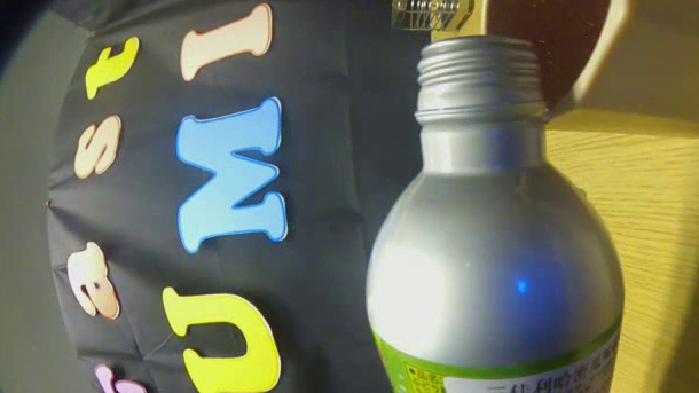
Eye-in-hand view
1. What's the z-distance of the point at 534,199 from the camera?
About 6.7 cm.
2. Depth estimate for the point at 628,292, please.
About 16.2 cm.
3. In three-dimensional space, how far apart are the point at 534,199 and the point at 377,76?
About 81.5 cm.
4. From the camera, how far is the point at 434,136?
About 7.9 cm.
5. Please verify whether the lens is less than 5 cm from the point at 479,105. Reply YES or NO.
NO.
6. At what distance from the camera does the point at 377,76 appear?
About 81.8 cm.
